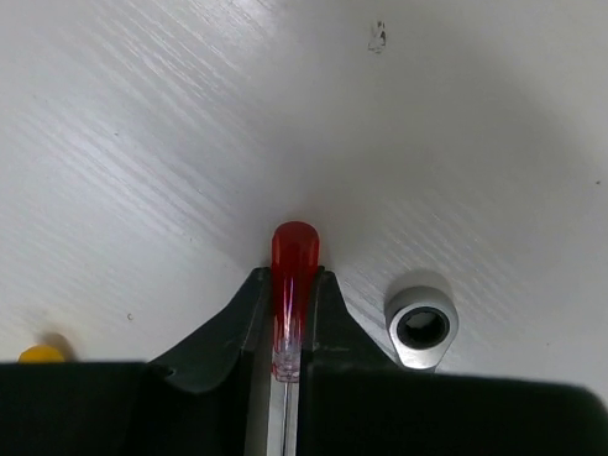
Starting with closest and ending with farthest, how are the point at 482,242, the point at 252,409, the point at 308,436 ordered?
the point at 308,436, the point at 252,409, the point at 482,242

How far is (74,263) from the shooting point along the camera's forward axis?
152mm

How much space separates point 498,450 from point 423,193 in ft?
0.366

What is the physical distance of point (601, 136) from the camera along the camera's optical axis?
0.128 metres

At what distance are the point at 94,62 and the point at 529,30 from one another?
0.110m

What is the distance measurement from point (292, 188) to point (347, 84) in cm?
3.2

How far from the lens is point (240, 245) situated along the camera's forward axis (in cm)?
14.7

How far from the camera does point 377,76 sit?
12.4 cm

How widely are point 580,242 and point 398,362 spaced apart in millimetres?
68

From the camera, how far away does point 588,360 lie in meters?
0.162

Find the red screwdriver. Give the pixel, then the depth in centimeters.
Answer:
(294, 251), 14.0 centimeters

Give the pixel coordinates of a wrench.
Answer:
(422, 326)

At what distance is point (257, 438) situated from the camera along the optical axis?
0.087 meters

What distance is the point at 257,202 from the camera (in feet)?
0.460

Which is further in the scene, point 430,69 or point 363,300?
point 363,300

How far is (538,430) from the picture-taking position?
1.22 inches

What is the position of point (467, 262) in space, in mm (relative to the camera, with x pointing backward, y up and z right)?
(-147, -10, 50)

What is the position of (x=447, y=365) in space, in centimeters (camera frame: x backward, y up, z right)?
(-16.4, -4.7, 4.9)
